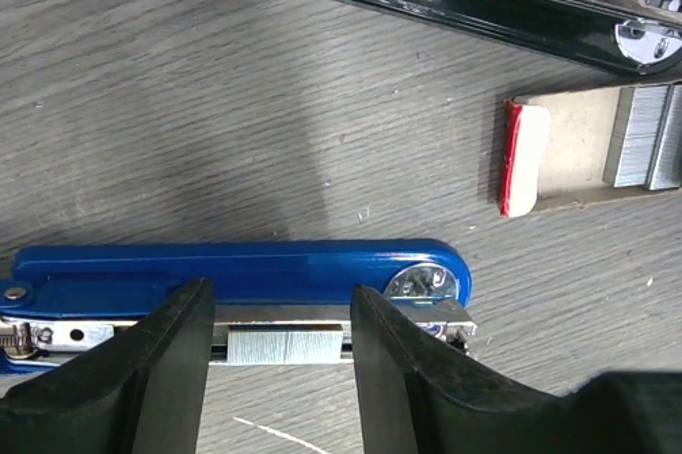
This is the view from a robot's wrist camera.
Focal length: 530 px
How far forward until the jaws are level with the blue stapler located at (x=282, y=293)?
0.6 centimetres
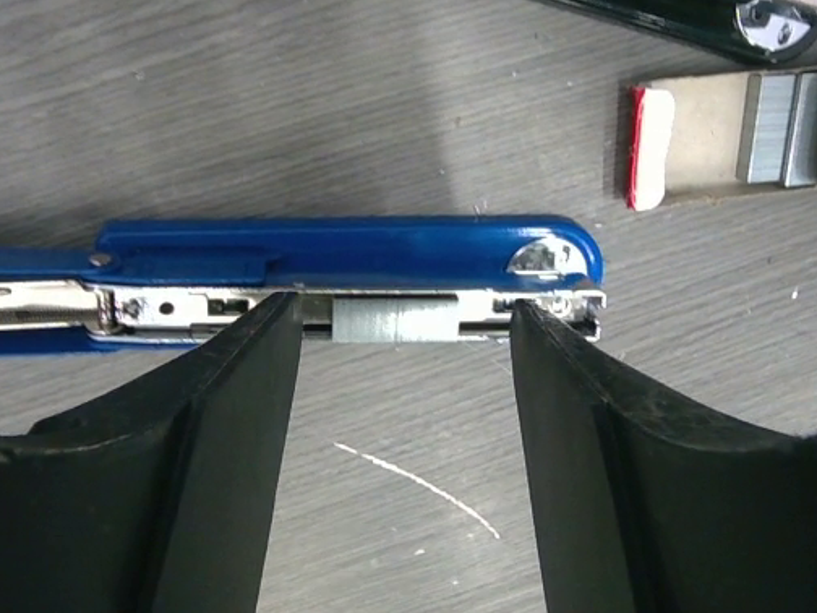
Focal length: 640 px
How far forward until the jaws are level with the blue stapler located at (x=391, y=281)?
1.8 centimetres
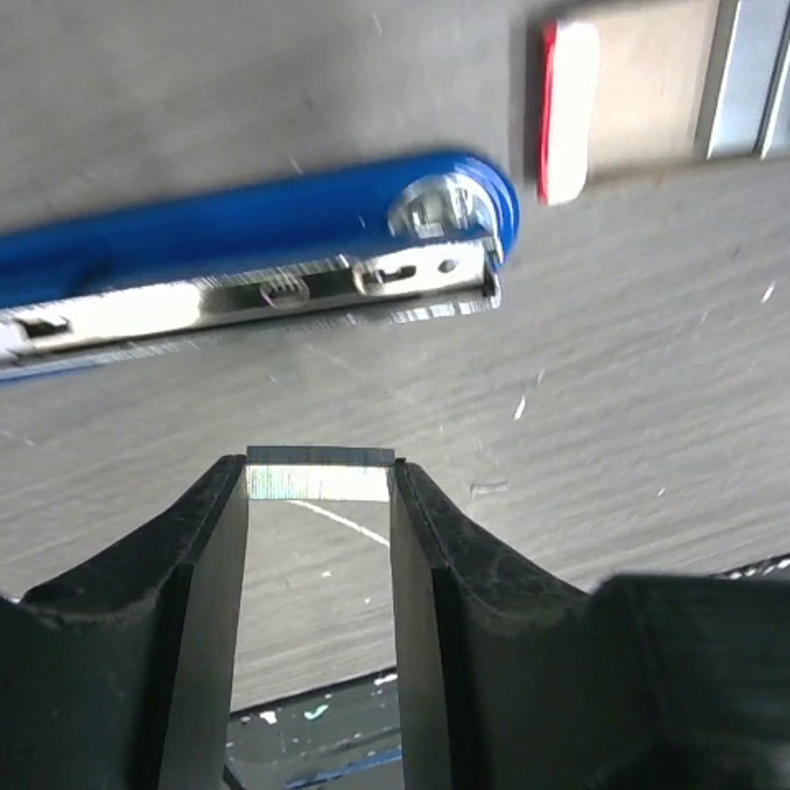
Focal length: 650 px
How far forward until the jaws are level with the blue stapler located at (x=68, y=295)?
2.6 centimetres
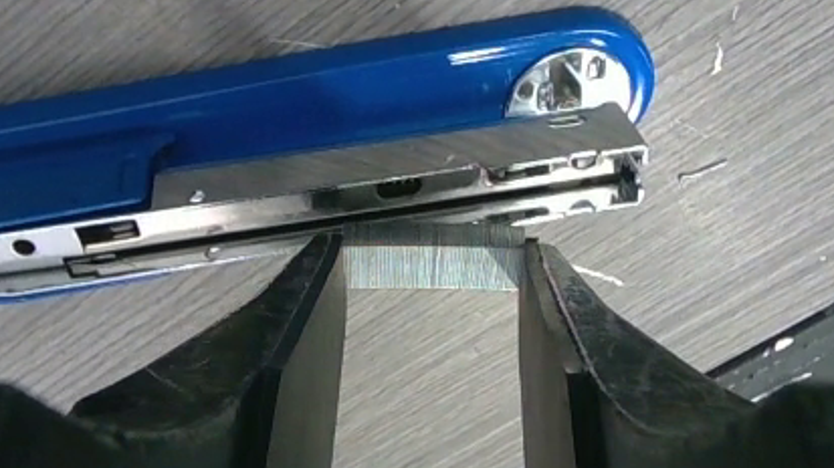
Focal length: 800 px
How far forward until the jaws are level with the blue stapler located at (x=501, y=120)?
3.2 centimetres
